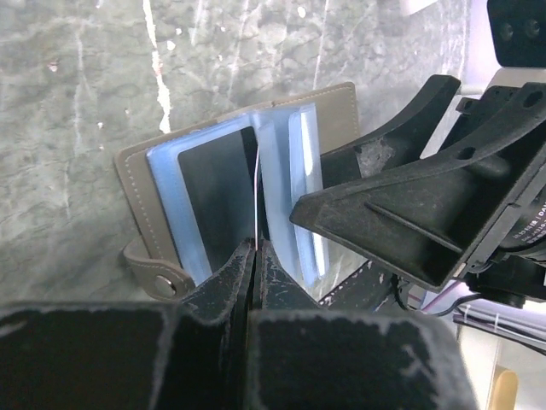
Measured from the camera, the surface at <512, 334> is 0.653 m away.
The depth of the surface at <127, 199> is 0.151 m.
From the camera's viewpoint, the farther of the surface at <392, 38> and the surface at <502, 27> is the surface at <392, 38>.
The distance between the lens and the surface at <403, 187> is 0.157 m.
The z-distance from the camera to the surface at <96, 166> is 0.140 m.
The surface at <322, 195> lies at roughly 0.159 m from the camera.
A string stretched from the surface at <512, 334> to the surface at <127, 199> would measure 0.780 m.
